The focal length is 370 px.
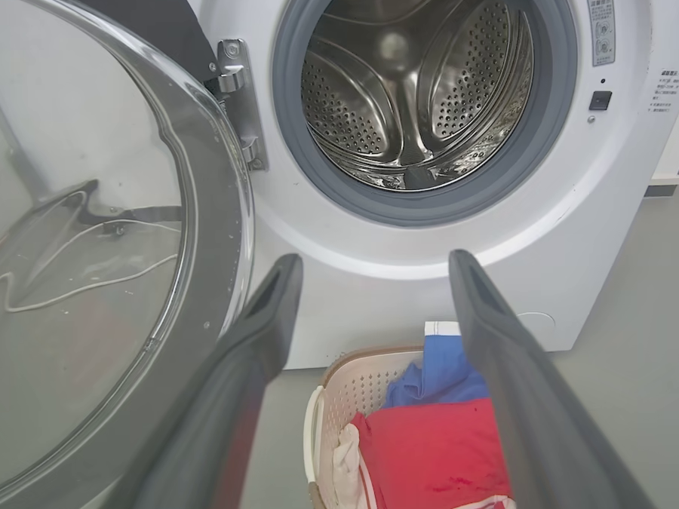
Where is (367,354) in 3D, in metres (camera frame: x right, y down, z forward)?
(0.040, 0.146, 0.549)

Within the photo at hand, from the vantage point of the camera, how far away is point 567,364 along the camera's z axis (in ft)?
2.146

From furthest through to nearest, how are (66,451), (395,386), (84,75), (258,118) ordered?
(395,386), (258,118), (66,451), (84,75)

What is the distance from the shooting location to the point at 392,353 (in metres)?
0.551

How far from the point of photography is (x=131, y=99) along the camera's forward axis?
255 millimetres

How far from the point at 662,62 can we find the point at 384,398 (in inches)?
22.58

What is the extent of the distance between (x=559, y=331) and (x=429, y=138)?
0.476m

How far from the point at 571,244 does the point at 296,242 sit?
0.389 m

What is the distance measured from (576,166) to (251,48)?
412mm

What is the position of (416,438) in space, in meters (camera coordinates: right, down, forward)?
(0.098, 0.239, 0.479)

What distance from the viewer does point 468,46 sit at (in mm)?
641

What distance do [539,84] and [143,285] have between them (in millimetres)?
456

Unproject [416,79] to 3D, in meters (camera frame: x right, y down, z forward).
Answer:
(0.155, -0.362, 0.732)

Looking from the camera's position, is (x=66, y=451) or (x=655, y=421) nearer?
(x=66, y=451)

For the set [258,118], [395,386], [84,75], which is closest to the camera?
[84,75]

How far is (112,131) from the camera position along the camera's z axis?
258 millimetres

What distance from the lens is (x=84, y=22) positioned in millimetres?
214

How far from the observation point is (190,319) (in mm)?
356

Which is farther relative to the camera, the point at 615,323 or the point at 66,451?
the point at 615,323

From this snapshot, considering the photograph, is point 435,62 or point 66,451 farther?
point 435,62

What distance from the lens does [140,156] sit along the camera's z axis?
0.279m

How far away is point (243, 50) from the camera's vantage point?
0.381 metres

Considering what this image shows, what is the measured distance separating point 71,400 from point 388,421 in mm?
374
